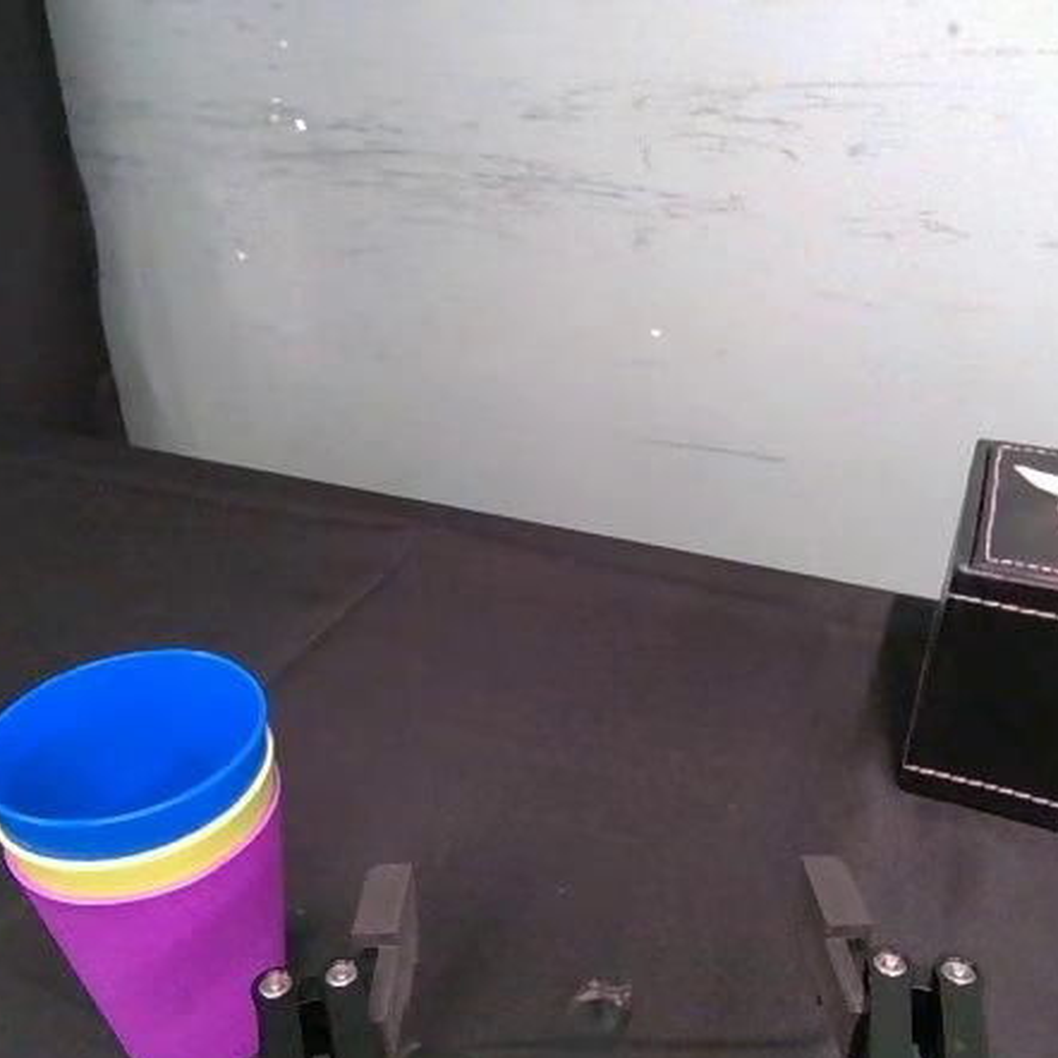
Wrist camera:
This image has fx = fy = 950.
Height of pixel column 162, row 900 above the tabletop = 0.08 m
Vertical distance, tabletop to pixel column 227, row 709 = 0.10 m
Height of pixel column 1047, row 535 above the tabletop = 0.10 m
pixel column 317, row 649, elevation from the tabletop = 0.00 m
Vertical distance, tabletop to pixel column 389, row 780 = 0.00 m
